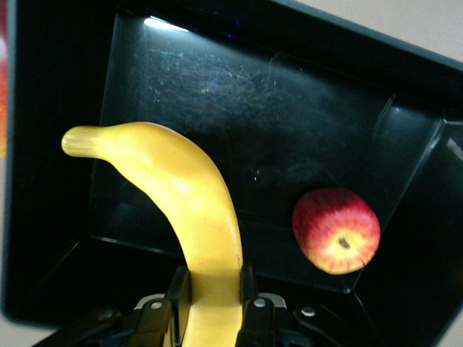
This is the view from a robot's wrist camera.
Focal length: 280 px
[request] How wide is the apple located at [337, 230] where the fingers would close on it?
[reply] about 6.9 cm
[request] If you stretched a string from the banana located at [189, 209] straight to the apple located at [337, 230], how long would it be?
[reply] about 13.4 cm
